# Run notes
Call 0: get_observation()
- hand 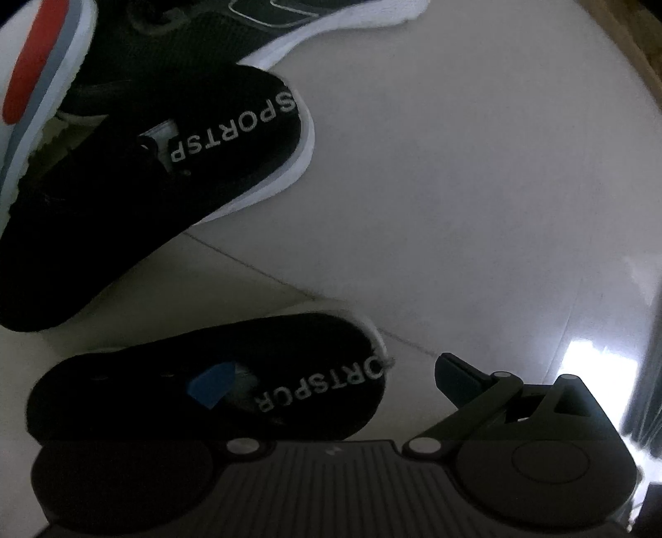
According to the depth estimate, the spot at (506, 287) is 0.24 m from the camera.
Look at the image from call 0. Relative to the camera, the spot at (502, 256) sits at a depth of 0.23 m.
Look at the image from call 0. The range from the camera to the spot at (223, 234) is 0.20 m.
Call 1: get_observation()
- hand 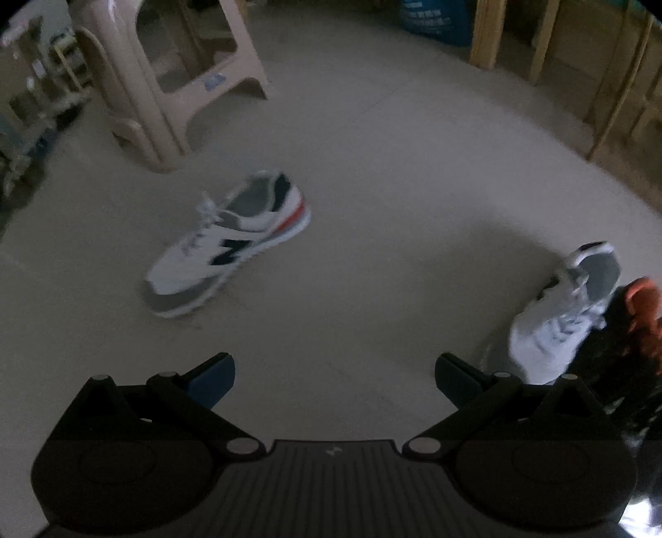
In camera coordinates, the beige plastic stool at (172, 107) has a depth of 0.48 m.
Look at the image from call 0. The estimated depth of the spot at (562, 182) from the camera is 0.24 m.
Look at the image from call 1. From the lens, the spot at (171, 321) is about 0.42 m away.
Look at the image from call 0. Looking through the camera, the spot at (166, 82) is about 0.14 m away.
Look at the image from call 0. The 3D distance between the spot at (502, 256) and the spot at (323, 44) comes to 0.23 m.
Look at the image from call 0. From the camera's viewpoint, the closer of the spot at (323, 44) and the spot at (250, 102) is the spot at (250, 102).
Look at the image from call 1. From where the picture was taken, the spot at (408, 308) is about 0.40 m away.
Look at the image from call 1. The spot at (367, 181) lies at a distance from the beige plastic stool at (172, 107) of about 0.42 m.
